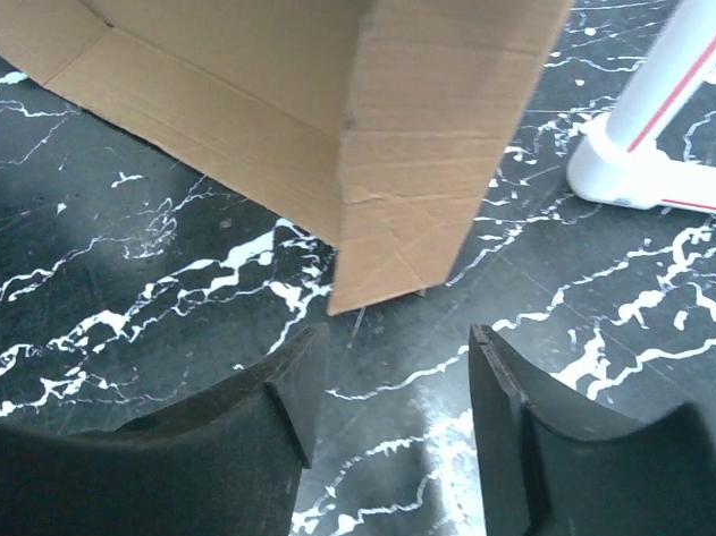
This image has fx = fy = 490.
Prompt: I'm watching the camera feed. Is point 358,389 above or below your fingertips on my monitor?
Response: below

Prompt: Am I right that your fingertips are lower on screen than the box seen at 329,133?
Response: yes

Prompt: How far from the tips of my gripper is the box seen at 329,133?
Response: ~17.8 centimeters

